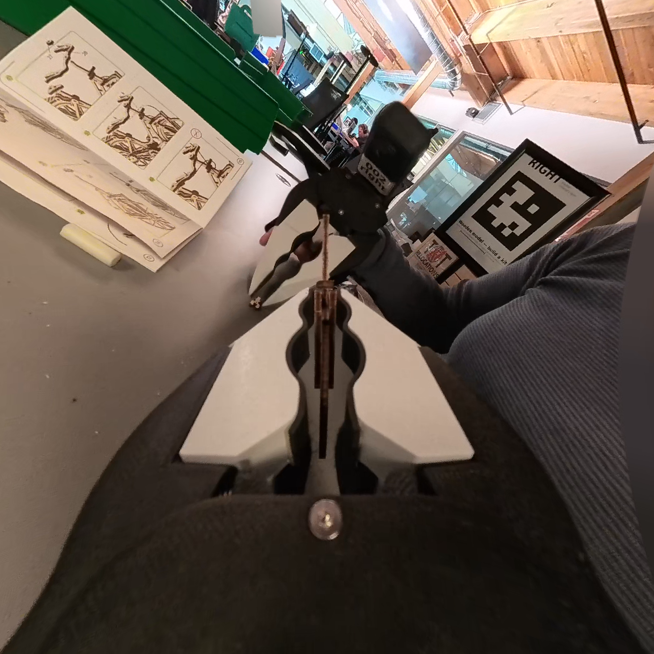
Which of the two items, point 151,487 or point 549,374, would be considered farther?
point 549,374

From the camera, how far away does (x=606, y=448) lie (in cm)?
17.6

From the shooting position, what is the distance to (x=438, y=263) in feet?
3.16

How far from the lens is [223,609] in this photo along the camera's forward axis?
1.65 inches

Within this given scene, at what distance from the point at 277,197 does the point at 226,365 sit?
443mm

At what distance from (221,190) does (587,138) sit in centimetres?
508.8

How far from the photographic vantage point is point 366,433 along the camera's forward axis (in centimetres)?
7.0

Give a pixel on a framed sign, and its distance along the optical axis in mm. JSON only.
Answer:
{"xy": [515, 214], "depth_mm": 752}

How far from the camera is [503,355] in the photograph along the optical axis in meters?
0.27

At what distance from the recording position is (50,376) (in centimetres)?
11.8

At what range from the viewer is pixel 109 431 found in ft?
0.39

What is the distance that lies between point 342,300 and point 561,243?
0.36 m

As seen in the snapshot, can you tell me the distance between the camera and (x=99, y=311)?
0.15 metres

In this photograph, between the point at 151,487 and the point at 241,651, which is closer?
the point at 241,651

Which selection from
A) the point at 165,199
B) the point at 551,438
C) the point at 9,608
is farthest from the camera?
the point at 165,199

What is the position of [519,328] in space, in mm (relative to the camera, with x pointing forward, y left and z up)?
(278, -185, 0)

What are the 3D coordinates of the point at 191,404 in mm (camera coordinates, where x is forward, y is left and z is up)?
(76, 35, -20)

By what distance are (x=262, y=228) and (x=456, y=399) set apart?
32.9 cm

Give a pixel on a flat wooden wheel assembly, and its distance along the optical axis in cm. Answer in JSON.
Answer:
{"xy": [323, 349], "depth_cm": 13.8}
